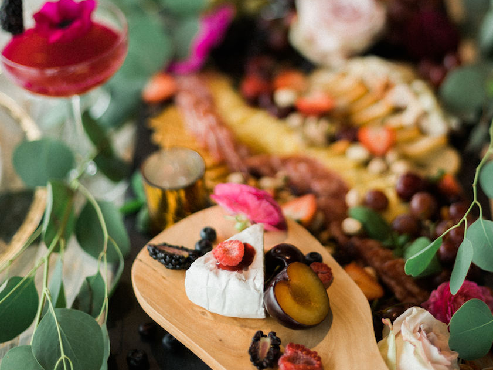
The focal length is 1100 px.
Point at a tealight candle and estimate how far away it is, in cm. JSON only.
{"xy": [173, 186], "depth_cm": 89.6}
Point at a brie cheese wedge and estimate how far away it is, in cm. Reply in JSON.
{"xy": [230, 282], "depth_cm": 79.8}
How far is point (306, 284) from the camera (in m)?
0.803
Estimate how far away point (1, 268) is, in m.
0.887
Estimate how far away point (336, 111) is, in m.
1.096
